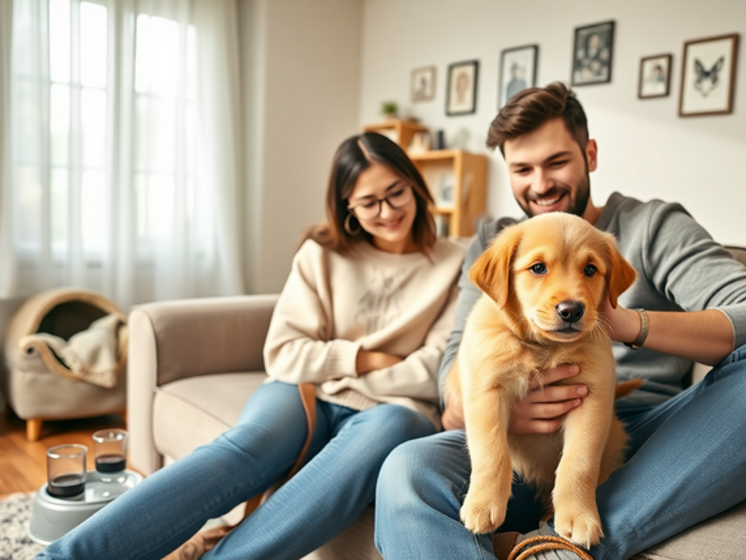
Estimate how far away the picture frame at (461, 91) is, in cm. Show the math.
Edges: (463, 61), (460, 115)
Physical size: about 36.3 cm
Apparent size = sqrt((463 - 460)^2 + (115 - 61)^2) = 54 px
Focal length: about 650 px
Distance from the camera = focal length * physical size / apparent size = 650 * 36.3 / 54 = 436.9 cm
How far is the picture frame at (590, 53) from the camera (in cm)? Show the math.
Edges: (595, 23), (590, 84)
Physical size: about 35.3 cm
Apparent size = sqrt((595 - 590)^2 + (84 - 23)^2) = 61 px
Distance from the camera = focal length * physical size / apparent size = 650 * 35.3 / 61 = 376.1 cm
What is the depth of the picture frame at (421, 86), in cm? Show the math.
Edges: (422, 66), (422, 101)
Physical size: about 24.5 cm
Apparent size = 101 - 66 = 35 px
Distance from the camera = focal length * physical size / apparent size = 650 * 24.5 / 35 = 455.0 cm
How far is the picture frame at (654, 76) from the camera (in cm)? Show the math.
Edges: (655, 55), (654, 97)
Physical size: about 22.6 cm
Apparent size = sqrt((655 - 654)^2 + (97 - 55)^2) = 42 px
Distance from the camera = focal length * physical size / apparent size = 650 * 22.6 / 42 = 349.8 cm
